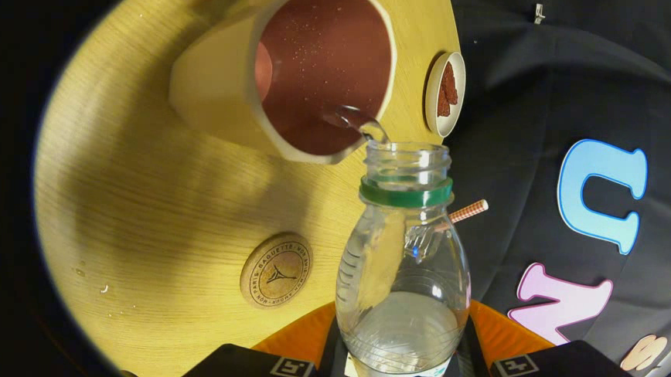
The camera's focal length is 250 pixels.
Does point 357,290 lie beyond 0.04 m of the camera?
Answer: yes
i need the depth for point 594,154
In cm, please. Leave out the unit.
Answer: 37.8
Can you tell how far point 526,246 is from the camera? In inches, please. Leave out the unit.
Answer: 17.2
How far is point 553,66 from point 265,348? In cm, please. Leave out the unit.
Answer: 95.8
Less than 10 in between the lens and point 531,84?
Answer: no
